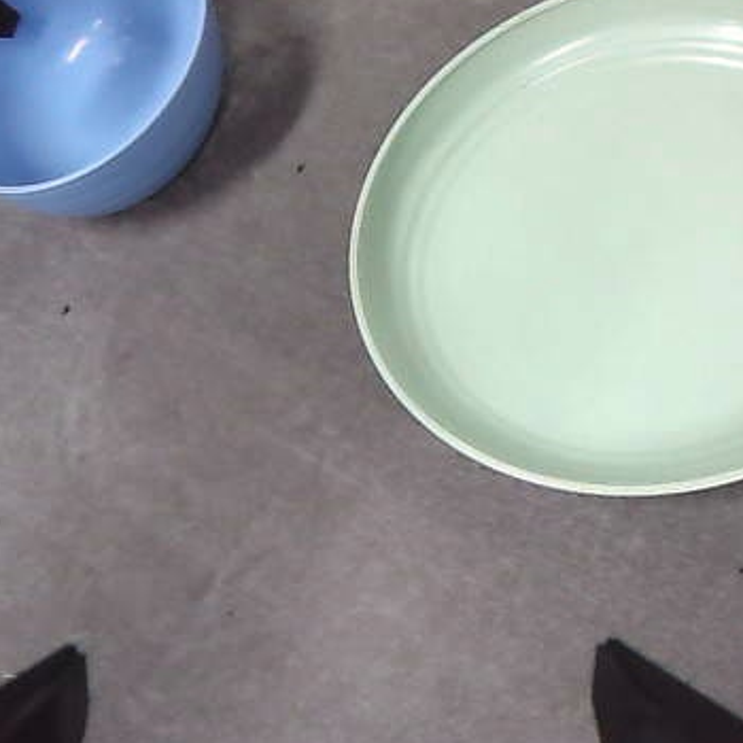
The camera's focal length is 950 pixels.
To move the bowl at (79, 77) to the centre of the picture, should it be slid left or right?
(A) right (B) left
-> (A)
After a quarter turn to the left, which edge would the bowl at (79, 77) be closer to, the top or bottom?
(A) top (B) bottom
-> (B)
